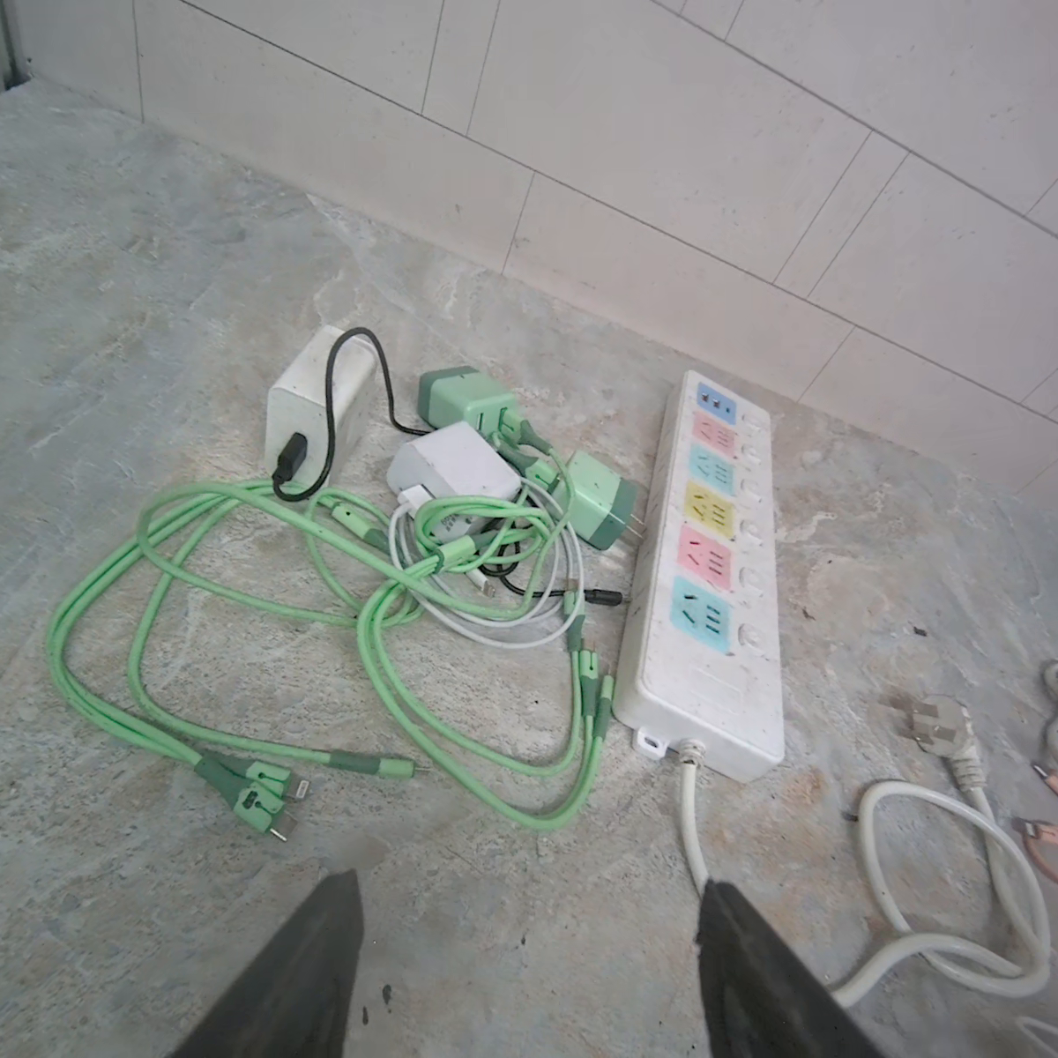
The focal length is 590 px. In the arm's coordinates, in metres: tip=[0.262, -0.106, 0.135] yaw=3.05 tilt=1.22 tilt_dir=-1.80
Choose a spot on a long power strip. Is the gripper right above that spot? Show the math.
Long power strip: at (699, 655)
Where the gripper would land: (371, 1019)
Error right in the picture: about 0.131 m
Error up in the picture: about 0.137 m
Picture right, in the arm's axes = (cos(yaw), sin(yaw)) = (cos(3.05), sin(3.05)) = (-0.996, 0.091)
Picture up, in the arm's axes = (-sin(yaw), cos(yaw)) = (-0.091, -0.996)
Move = error right * picture right + error up * picture up = 0.131 * (-0.996, 0.091) + 0.137 * (-0.091, -0.996) = (-0.143, -0.125) m
Goal = tip + move = (0.262, -0.106) + (-0.143, -0.125) = (0.119, -0.231) m
Distance to move = sqrt((-0.143)^2 + (-0.125)^2) = 0.190 m
Lined up (within 0.02 m)? 0.190 >= 0.02, so no
